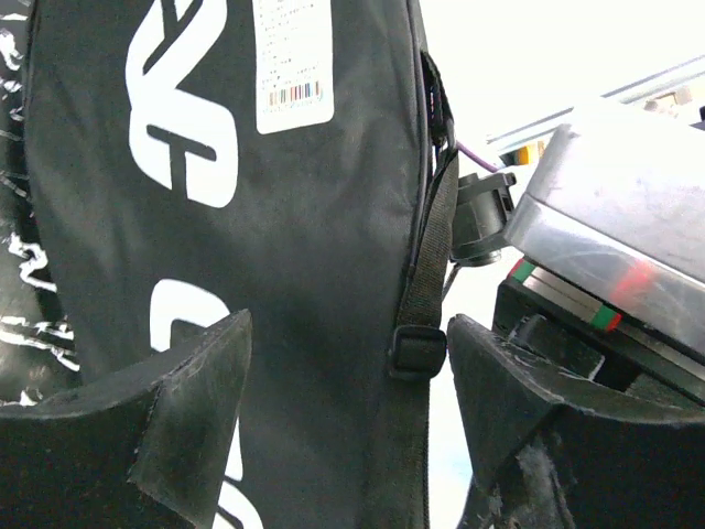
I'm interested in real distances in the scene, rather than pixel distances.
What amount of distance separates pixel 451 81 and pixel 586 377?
2.236ft

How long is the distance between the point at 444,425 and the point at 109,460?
0.505 m

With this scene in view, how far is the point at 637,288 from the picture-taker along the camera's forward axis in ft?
0.214

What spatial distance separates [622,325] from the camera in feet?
0.359

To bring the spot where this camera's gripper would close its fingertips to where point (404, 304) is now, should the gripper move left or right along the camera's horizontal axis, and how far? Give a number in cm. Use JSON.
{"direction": "right", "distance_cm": 1.9}

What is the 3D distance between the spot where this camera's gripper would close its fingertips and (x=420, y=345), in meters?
0.026

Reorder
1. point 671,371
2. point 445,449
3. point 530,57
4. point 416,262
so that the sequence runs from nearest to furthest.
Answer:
point 671,371, point 416,262, point 445,449, point 530,57

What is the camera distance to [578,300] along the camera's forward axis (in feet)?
0.368

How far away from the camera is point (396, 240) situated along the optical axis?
0.146 m

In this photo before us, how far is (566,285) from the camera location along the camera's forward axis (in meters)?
0.115

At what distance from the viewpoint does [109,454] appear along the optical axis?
65mm

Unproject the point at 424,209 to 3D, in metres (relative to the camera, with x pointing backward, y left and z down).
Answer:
(-0.145, -0.024, -0.020)

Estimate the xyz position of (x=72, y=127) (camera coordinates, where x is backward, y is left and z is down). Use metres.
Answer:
(-0.242, 0.160, -0.080)

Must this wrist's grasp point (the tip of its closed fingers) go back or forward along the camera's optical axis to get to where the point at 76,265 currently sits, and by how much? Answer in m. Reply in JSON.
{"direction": "forward", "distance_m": 0.092}

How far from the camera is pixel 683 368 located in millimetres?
101

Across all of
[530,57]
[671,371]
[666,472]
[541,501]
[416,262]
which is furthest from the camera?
[530,57]

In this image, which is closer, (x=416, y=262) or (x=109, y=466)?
(x=109, y=466)

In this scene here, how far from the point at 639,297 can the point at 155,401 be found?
8.5 cm

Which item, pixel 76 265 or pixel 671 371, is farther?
pixel 76 265

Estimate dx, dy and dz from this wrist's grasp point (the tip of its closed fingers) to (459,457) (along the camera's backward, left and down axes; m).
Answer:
(-0.384, -0.134, 0.217)

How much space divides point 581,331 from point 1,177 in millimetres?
305

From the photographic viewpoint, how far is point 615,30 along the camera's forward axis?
1.910 ft

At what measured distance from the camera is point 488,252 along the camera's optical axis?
401 millimetres

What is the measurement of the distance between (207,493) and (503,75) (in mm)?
730

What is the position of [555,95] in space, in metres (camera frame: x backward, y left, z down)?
(-0.712, -0.337, -0.289)

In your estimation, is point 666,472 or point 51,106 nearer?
point 666,472

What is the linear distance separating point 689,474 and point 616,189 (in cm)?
3.8
